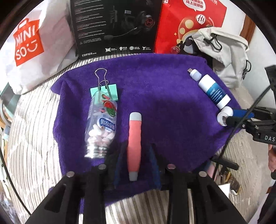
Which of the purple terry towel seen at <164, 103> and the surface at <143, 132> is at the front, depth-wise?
The surface at <143, 132> is in front.
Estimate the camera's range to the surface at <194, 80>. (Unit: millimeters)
211 mm, roughly.
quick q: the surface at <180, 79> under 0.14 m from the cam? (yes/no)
No
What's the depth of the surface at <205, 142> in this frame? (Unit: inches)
Somewhere near 5.6 in.
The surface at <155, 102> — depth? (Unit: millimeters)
Depth: 170 mm.
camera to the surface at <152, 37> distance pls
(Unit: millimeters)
It's roughly 219 mm from the lens.
